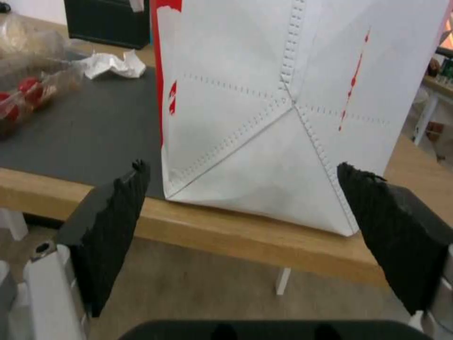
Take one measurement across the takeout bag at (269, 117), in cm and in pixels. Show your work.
Physical span ≈ 21.9 cm
Opposite edges: (160, 117), (404, 117)
Apparent span = 404 - 160 = 244 px
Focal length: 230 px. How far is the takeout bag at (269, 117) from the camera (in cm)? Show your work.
Distance from the camera = focal length · physical span / apparent span = 230 · 21.9 / 244 = 20.6 cm
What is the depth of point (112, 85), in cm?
45.9
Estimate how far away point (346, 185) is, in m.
0.118
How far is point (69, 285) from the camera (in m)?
0.067
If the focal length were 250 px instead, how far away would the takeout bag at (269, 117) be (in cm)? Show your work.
Distance from the camera = focal length · physical span / apparent span = 250 · 21.9 / 244 = 22.4 cm
